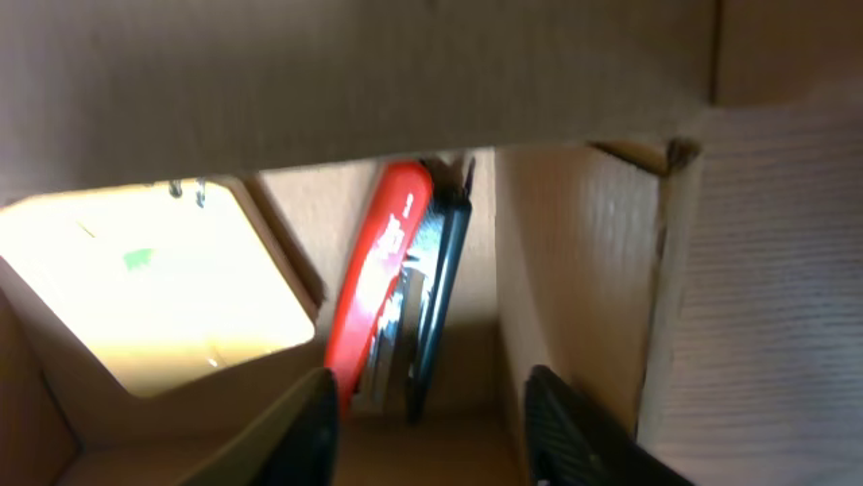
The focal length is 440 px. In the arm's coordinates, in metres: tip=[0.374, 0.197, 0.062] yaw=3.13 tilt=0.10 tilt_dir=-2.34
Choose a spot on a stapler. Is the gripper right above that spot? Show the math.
Stapler: at (418, 216)
Where the gripper would land: (417, 289)
Gap right in the image ~ 0.000 m
Gap up in the image ~ 0.027 m
Image right, in the arm's axes = (cos(yaw), sin(yaw)) = (cos(3.13), sin(3.13)) = (-1.000, 0.012)
Image up, in the arm's axes = (-sin(yaw), cos(yaw)) = (-0.012, -1.000)
Move = gap right * image right + gap up * image up = 0.000 * (-1.000, 0.012) + 0.027 * (-0.012, -1.000) = (0.000, -0.027) m
Goal = tip + move = (0.374, 0.197) + (0.000, -0.027) = (0.374, 0.170) m
Length of the move = sqrt(0.000**2 + (-0.027)**2) = 0.027 m
Lined up (within 0.02 m)? 0.027 >= 0.02, so no
